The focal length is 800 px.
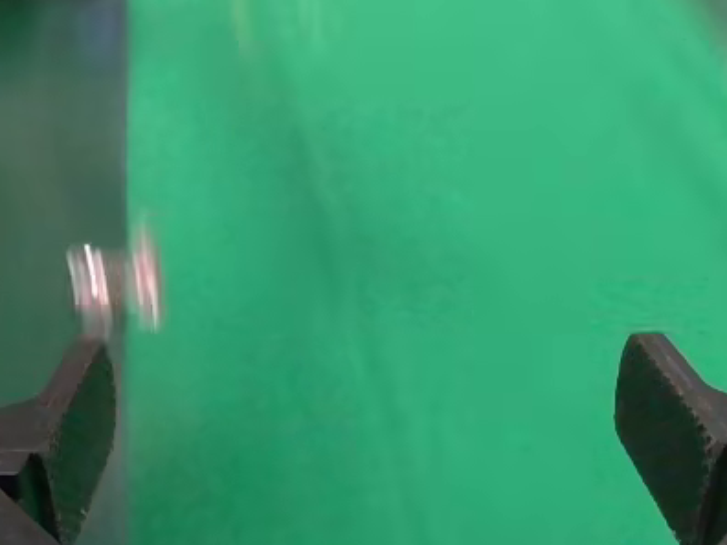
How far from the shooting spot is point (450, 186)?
23.43 inches

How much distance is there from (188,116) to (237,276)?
0.565 ft

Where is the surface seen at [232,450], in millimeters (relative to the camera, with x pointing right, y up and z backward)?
(-79, -106, -470)

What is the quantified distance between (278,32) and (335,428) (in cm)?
39.1

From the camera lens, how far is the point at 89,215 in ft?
1.931

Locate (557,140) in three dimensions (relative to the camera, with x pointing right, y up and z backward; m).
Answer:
(0.146, 0.100, -0.622)

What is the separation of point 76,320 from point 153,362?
0.224 feet

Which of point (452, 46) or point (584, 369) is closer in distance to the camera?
point (584, 369)

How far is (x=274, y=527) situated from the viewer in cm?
44.1

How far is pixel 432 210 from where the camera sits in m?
0.580

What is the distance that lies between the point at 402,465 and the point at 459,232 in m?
0.180

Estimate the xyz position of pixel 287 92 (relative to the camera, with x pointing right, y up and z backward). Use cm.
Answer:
(-6.3, 14.7, -66.2)

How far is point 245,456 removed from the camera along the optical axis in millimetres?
467

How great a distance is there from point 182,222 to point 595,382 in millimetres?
302

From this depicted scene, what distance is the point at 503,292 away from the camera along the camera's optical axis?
53.5 cm

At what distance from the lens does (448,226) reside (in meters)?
0.570

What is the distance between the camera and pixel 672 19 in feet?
2.334

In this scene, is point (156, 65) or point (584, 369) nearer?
point (584, 369)

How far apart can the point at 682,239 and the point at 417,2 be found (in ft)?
1.070

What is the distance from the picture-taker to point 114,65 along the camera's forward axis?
69.7 centimetres
